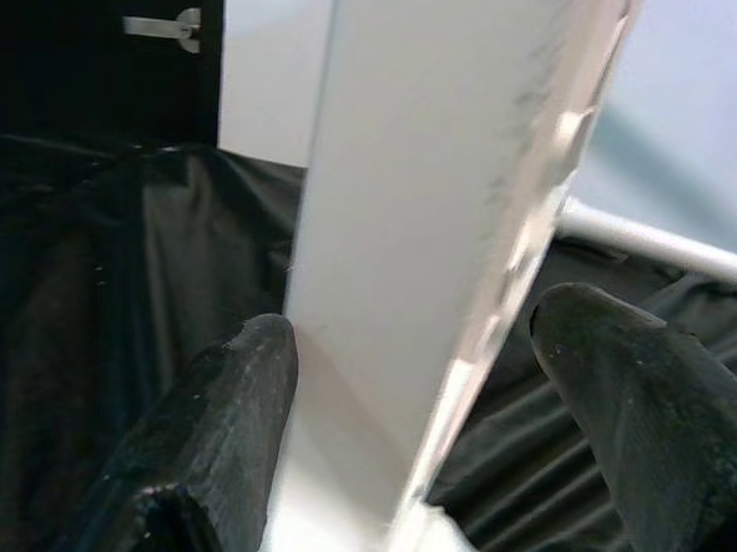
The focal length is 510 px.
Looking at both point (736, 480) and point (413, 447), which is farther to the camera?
point (413, 447)

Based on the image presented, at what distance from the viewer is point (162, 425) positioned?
0.064 m

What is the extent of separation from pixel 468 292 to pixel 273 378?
0.036 metres

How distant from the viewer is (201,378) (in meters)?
0.072

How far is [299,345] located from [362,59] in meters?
0.054

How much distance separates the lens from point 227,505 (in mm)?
63

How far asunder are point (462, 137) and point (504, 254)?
2.1cm

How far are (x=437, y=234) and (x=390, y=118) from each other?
0.020m

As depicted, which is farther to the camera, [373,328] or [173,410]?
[373,328]

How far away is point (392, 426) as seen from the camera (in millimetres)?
100

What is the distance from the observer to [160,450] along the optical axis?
0.199ft

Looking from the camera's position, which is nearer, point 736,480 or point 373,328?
point 736,480

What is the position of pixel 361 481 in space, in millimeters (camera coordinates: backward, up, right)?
(-107, -44, -2)

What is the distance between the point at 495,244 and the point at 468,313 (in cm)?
1.2

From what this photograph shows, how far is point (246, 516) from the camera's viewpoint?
70 millimetres

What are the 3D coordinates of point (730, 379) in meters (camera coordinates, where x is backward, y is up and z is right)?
(-0.063, -0.013, 0.046)

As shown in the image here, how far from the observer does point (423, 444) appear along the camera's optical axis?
0.327ft

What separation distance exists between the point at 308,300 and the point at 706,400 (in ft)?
0.216

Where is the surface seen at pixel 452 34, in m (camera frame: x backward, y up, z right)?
(-0.071, 0.034, 0.012)

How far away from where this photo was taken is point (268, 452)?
3.33 inches

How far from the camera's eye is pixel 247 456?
70 millimetres
